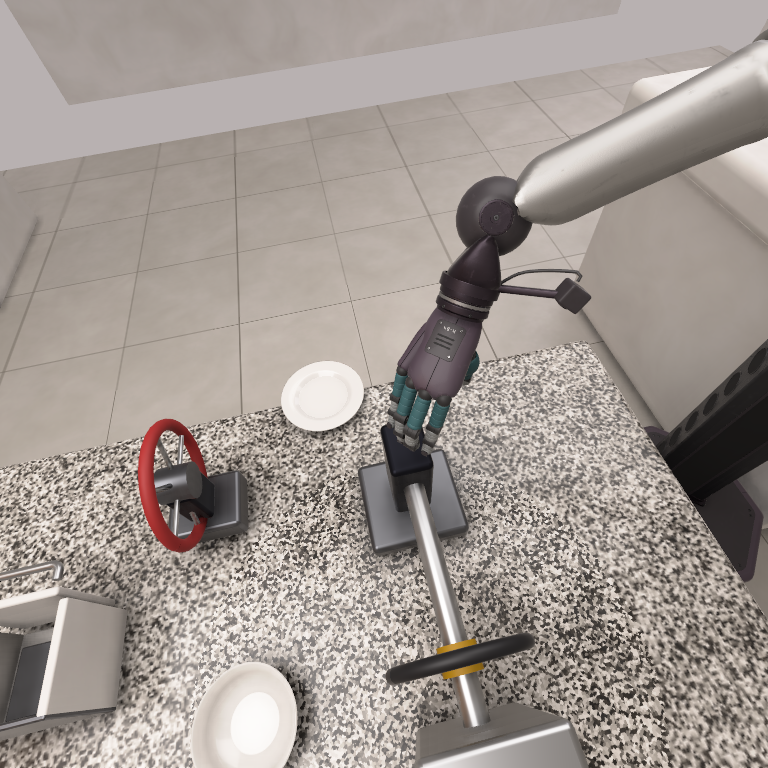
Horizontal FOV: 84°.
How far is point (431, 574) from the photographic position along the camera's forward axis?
1.730 ft

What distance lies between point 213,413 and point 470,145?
260.3 cm

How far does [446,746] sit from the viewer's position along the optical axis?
14.69 inches

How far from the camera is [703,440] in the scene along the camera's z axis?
3.661ft

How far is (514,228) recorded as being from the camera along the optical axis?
401 mm

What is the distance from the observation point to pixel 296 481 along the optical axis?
2.530 ft

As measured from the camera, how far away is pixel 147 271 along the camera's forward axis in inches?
99.11

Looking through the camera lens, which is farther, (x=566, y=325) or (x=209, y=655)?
(x=566, y=325)

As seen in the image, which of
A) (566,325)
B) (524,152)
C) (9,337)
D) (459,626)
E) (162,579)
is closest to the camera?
(459,626)

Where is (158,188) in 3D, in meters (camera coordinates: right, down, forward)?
(-1.617, -1.402, 3.033)

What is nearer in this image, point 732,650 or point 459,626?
point 459,626

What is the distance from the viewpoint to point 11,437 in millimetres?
1920

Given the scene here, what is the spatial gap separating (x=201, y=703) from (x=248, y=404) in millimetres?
1468

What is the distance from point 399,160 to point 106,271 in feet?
6.76

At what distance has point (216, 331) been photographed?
2.20 meters

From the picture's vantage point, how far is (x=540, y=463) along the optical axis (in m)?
0.76

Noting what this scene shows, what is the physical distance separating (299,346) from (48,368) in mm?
1281

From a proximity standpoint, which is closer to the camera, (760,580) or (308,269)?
(760,580)

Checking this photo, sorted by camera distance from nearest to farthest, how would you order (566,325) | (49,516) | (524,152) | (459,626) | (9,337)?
(459,626) < (49,516) < (566,325) < (9,337) < (524,152)

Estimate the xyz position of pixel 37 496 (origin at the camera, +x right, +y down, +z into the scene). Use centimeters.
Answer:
(-64.7, 21.0, 78.9)

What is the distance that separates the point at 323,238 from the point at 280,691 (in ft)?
7.87

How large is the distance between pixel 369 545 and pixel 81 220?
10.744 ft

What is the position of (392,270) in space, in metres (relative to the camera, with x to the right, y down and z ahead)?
(0.048, -0.637, 2.375)
